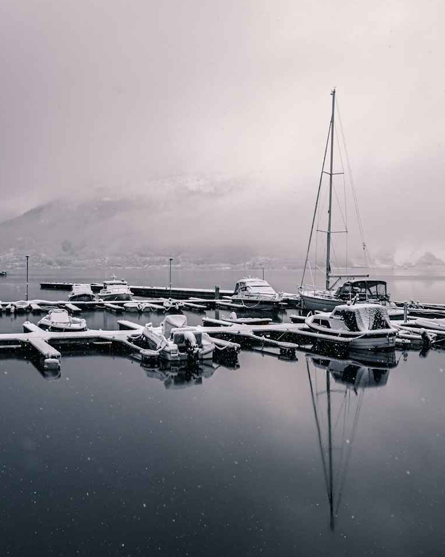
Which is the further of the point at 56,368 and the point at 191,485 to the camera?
the point at 56,368

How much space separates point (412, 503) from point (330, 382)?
10858 mm

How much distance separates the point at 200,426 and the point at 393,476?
19.7 ft

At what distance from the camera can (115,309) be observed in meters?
45.3

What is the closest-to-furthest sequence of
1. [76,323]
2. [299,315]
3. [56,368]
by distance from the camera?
[56,368]
[76,323]
[299,315]

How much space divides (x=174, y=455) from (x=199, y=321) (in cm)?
2762

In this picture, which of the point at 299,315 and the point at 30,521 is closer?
the point at 30,521

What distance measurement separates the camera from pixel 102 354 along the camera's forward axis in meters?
24.7

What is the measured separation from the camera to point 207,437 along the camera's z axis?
1327 centimetres

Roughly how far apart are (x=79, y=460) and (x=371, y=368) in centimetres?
1632

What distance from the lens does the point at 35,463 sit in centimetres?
1120

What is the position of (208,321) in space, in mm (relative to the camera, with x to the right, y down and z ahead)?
(-1084, 3439, 34150)

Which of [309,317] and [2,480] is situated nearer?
[2,480]

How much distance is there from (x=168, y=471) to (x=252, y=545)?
11.4ft

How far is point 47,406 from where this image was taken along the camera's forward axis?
15980mm

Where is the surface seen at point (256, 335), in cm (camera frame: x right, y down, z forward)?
(233, 388, 2922)

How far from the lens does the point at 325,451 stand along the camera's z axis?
12442 millimetres

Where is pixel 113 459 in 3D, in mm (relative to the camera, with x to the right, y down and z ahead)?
(-2835, 4737, 11436)

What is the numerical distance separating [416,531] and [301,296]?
33.5 meters

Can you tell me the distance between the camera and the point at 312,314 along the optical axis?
3826 cm

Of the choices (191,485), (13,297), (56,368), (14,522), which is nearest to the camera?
(14,522)

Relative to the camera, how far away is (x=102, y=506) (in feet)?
30.0

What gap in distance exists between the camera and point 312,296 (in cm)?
3870
